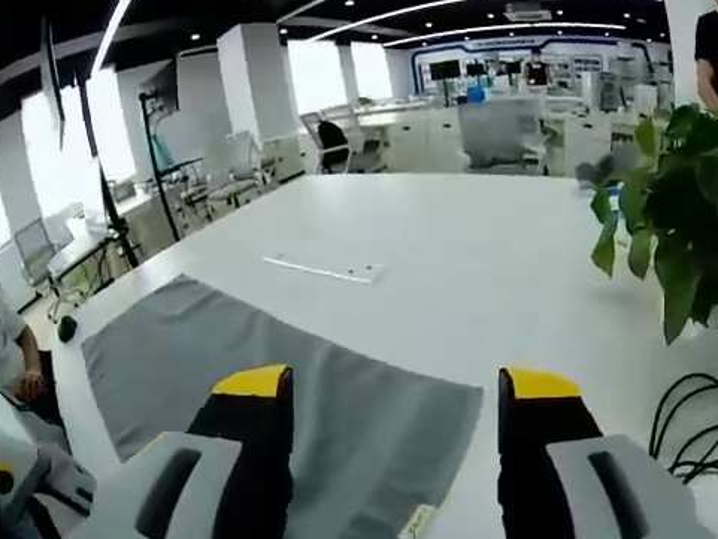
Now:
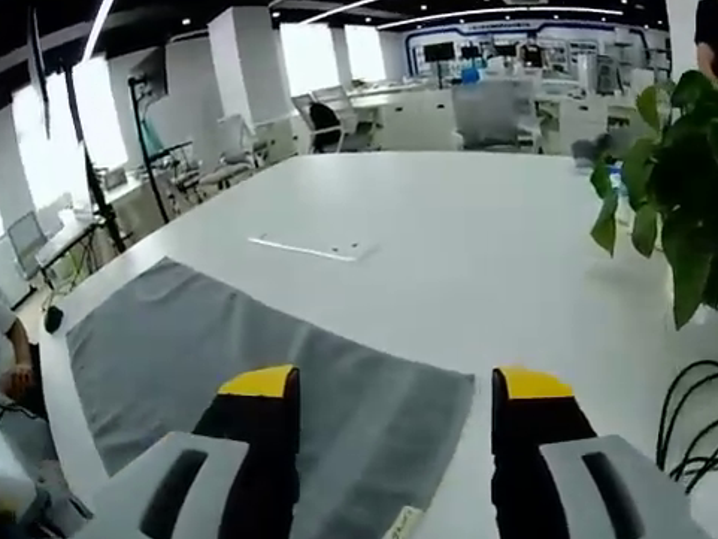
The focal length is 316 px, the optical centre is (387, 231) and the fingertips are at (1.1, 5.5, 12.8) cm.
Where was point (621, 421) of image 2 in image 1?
[622, 426]
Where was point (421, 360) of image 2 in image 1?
[434, 375]
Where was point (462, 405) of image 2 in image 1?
[472, 413]
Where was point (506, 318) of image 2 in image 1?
[511, 335]
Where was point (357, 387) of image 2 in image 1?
[375, 399]
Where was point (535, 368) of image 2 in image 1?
[541, 369]
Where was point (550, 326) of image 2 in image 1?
[551, 342]
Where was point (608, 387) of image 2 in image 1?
[606, 397]
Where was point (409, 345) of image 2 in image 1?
[422, 361]
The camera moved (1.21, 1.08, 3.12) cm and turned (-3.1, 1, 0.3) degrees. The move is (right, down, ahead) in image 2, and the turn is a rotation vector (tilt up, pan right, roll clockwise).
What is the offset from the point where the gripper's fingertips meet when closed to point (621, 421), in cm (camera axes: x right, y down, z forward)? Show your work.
In image 1: (622, 426)
Lens distortion: too large to triangulate
Depth by eye ≈ 18.4 cm
Right of the camera ≈ 21.0 cm
Down from the camera ≈ 17.1 cm
From the fingertips = (right, down, depth) - fingertips = (21.0, 17.1, 18.4) - (1.1, 5.5, 12.8) = (19.9, 11.6, 5.6) cm
Between the fingers? no
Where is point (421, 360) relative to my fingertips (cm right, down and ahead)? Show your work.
In image 1: (434, 375)
Lens distortion: small
Without the rotation = (434, 375) rotated by (3.1, -1, -0.3) degrees = (428, 354)
Shift in x = 428 - 421 = 7 px, too small to triangulate
Depth by eye ≈ 30.8 cm
Right of the camera ≈ 3.5 cm
Down from the camera ≈ 13.5 cm
From the fingertips = (right, down, depth) - fingertips = (3.5, 13.5, 30.8) - (1.1, 5.5, 12.8) = (2.4, 8.0, 18.0) cm
Between the fingers? no
